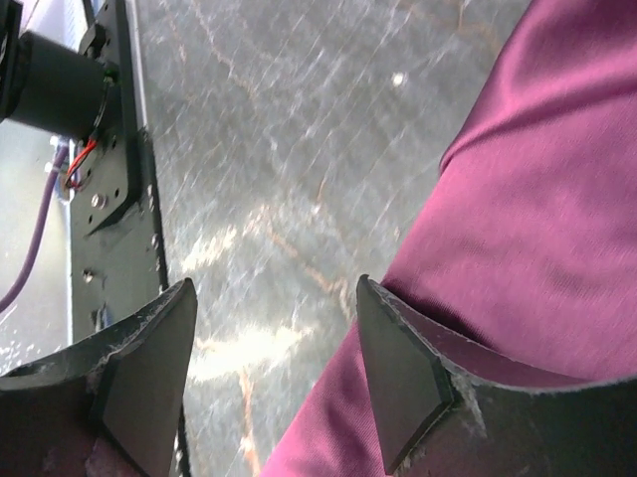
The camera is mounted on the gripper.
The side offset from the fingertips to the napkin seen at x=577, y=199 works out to 7.9 cm to the right.
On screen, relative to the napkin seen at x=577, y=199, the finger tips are lower.
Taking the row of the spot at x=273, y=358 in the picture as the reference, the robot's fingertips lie above it.
